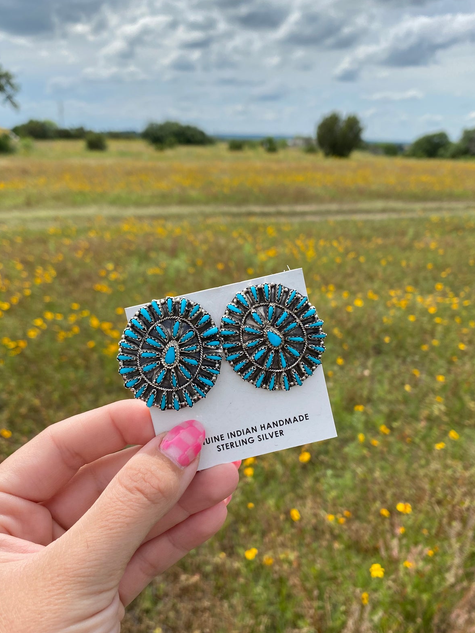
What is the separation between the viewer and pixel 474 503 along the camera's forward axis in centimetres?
263

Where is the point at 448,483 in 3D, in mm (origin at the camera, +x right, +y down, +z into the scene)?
(1370, 1088, 2829)

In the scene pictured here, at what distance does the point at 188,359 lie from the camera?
145 centimetres

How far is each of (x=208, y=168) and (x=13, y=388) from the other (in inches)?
830

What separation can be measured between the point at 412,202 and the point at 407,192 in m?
0.94

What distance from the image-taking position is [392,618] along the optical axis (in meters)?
2.02

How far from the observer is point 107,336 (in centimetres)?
463

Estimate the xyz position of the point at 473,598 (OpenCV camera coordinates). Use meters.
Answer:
(1.16, 1.38, 2.10)

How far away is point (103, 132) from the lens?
4507 centimetres

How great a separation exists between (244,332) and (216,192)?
598 inches

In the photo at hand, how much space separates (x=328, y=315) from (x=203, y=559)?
3424 millimetres

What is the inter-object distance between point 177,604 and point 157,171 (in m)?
21.0

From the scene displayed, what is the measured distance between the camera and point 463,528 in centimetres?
248

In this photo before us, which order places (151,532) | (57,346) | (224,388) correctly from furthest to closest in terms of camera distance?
(57,346)
(151,532)
(224,388)

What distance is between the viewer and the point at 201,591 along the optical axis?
91.1 inches

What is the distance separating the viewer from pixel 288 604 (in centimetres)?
216

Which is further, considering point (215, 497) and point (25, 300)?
point (25, 300)

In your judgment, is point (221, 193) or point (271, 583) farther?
point (221, 193)

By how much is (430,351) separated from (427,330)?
486 mm

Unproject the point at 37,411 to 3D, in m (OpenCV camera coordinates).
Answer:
(-1.69, 0.80, 3.62)

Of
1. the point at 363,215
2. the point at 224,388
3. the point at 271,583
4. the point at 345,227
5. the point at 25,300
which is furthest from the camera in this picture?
the point at 363,215

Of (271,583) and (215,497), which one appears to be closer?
(215,497)

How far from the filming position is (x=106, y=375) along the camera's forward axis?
410 cm
